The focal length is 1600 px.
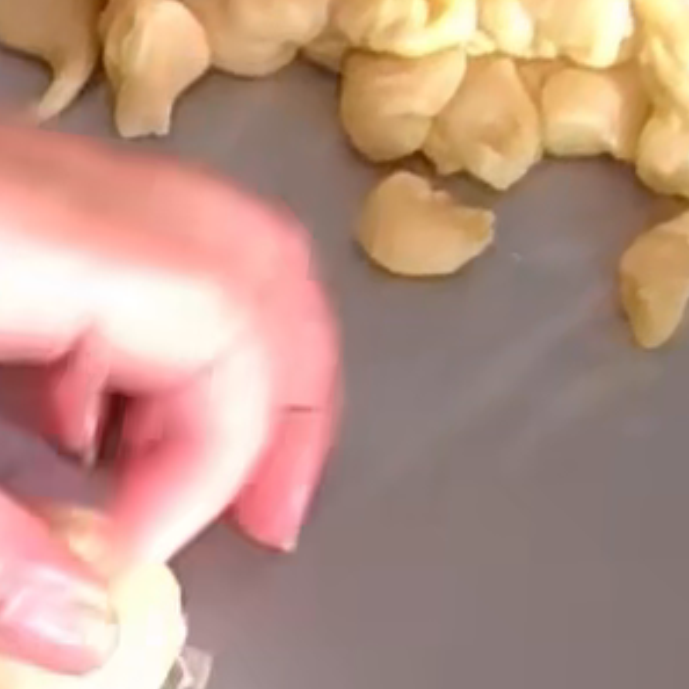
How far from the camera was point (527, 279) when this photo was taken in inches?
12.39

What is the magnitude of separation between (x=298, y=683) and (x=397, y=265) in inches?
3.27

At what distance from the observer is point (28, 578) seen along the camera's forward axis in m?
0.239

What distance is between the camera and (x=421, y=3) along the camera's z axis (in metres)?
0.314

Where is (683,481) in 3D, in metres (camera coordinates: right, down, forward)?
(0.063, 0.025, 0.295)

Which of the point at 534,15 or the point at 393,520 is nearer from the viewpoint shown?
the point at 393,520

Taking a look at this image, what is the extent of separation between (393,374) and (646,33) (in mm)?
87

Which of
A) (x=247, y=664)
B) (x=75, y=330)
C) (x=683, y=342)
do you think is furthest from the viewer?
(x=683, y=342)

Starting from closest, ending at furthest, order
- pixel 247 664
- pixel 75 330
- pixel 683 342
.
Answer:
pixel 75 330, pixel 247 664, pixel 683 342

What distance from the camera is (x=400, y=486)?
0.290 metres

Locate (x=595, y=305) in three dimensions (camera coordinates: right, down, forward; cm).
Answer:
(4.9, -0.7, 31.1)

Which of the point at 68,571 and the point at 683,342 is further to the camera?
the point at 683,342

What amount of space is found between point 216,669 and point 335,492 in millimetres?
39

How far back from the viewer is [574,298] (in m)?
0.313

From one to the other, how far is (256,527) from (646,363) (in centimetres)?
8.5

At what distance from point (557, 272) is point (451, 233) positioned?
25 millimetres

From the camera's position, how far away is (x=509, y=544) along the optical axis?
0.287 meters

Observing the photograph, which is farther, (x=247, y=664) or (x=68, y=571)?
(x=247, y=664)

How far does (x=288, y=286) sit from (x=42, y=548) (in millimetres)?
59

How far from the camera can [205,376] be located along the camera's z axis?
0.234 metres

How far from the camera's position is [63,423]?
0.281 metres

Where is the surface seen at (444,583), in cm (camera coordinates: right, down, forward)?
(1.8, 4.3, 28.3)

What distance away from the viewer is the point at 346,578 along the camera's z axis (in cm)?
28.1
